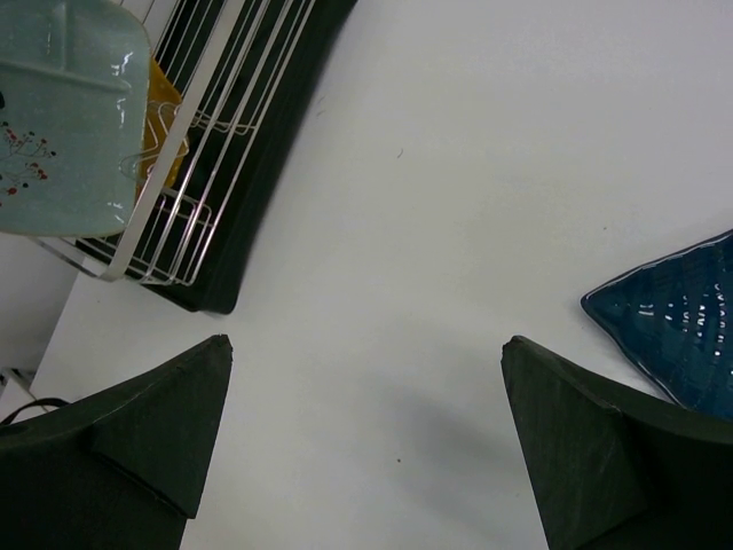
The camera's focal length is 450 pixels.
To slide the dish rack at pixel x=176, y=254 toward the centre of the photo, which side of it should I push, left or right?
left
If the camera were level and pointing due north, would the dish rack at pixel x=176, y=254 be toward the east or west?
west
